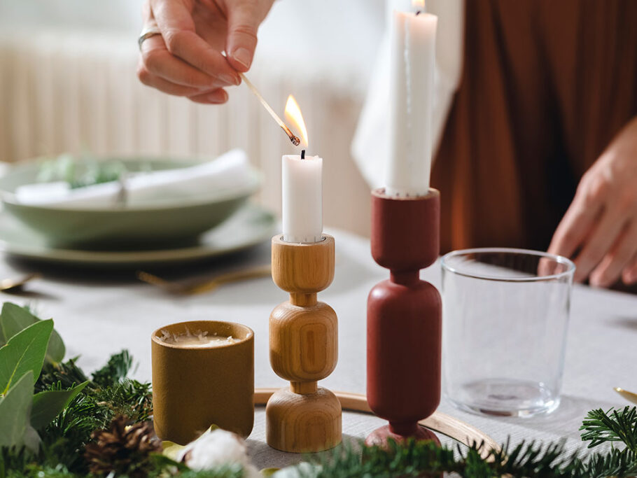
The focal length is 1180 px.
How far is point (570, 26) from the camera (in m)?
1.324
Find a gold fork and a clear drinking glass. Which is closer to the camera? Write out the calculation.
Gold fork: pixel (206, 282), depth ≈ 101.7 cm
Clear drinking glass: pixel (505, 329), depth ≈ 73.4 cm
Comparison: 73.4 < 101.7
Answer: clear drinking glass
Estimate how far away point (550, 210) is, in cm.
143.0
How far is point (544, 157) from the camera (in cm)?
142.0
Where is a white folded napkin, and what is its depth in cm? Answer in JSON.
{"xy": [150, 185], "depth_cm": 110.7}
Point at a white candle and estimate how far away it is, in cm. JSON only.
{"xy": [411, 103], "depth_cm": 60.9}
